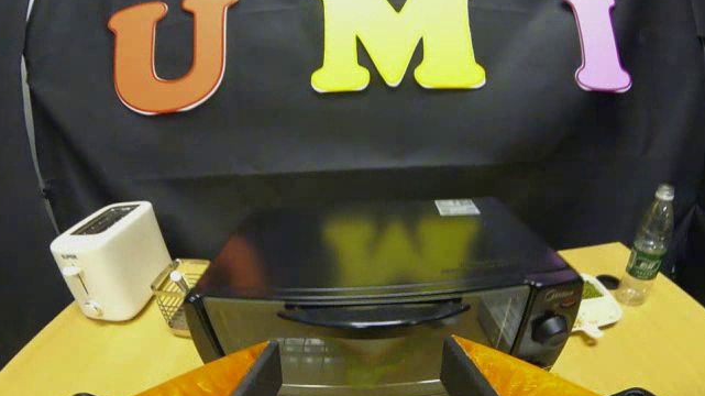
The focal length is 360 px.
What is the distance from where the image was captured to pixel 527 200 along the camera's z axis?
636 millimetres

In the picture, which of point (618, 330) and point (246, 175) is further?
point (246, 175)

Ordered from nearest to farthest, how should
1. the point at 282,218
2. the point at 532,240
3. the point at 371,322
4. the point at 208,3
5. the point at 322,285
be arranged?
the point at 371,322 → the point at 322,285 → the point at 532,240 → the point at 282,218 → the point at 208,3

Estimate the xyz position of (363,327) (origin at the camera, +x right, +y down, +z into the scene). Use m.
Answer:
(0.007, 0.094, 0.210)

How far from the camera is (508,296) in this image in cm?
22.7

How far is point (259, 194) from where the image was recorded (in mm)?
631

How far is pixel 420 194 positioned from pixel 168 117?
503 millimetres

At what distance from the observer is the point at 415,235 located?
0.323 m

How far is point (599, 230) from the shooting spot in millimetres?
665

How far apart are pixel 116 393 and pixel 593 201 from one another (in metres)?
0.924

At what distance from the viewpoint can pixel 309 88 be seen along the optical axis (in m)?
0.581

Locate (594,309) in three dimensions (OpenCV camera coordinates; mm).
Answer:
(326, 172, 370)

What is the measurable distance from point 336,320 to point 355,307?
0.018m

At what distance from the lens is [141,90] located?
56.6 cm

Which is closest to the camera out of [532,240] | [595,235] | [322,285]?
[322,285]

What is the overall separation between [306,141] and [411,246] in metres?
0.370

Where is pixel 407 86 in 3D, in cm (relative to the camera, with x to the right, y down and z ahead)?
(9.5, -22.2, 58.0)

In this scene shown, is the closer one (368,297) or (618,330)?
(368,297)

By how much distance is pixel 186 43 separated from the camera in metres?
0.547

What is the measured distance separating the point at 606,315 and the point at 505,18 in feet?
1.975

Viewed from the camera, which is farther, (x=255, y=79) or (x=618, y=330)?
(x=255, y=79)

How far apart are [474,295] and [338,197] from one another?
1.399 feet

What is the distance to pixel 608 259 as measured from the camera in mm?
504
